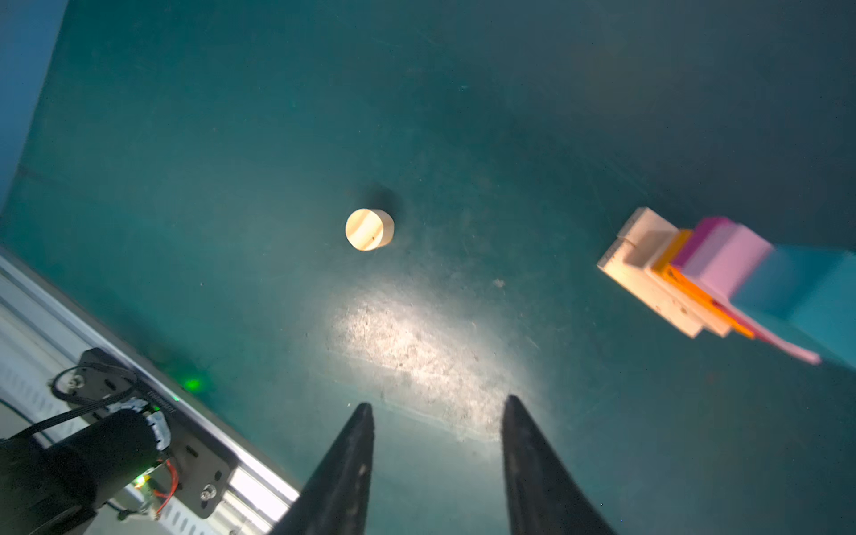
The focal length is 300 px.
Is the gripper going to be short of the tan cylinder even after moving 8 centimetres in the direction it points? yep
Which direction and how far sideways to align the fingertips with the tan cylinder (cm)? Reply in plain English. Should be 4.4 centimetres to the left.
